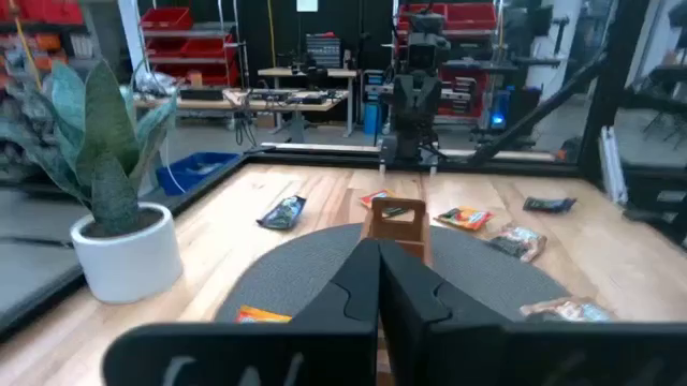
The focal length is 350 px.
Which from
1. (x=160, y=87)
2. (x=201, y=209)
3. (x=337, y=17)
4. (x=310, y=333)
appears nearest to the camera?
(x=310, y=333)

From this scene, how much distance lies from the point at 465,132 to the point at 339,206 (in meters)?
4.103

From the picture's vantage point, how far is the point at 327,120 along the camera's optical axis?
456.5 centimetres

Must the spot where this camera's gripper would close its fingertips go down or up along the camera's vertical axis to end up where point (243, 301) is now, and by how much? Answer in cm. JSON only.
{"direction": "down", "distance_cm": 9.2}

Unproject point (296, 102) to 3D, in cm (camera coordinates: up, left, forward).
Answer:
(54.9, 29.0, 203.4)

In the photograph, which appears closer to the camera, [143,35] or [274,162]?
[274,162]

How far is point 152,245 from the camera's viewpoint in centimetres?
36.4

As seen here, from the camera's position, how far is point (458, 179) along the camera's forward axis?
0.707 metres

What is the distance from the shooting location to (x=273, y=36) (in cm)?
463.2

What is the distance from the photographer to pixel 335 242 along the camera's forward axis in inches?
18.66

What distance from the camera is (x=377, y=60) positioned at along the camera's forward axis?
447.9cm

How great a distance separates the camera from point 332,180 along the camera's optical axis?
2.299ft

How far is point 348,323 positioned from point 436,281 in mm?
25

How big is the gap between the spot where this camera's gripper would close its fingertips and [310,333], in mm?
75

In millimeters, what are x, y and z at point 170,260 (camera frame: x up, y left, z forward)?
(-72, 198, 389)

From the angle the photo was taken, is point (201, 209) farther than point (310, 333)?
Yes

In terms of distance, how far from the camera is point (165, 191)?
2.750m

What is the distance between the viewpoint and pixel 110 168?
1.053ft

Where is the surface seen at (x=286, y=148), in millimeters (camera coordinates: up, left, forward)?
(117, 148, 856)

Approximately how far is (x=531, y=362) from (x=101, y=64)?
0.324 m

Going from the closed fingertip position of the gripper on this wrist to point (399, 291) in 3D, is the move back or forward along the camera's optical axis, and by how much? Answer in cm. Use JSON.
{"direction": "back", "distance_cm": 3.5}

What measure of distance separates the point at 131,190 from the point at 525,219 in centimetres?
53.9

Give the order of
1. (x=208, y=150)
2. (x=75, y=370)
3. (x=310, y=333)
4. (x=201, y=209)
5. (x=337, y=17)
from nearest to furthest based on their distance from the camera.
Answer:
1. (x=310, y=333)
2. (x=75, y=370)
3. (x=201, y=209)
4. (x=208, y=150)
5. (x=337, y=17)

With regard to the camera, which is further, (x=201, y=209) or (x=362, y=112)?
(x=362, y=112)

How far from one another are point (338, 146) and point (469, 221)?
466 mm

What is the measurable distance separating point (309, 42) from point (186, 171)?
2.723m

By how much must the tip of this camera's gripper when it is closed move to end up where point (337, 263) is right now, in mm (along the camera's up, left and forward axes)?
(-64, 21, 321)
